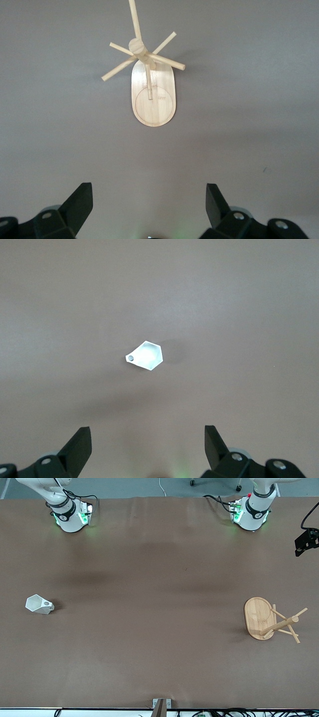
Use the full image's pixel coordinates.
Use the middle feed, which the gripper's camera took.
Measured from the camera, the cup at (145, 355) is 65.6 centimetres away.
In reality, the cup at (145, 355) is 10.5 centimetres wide.
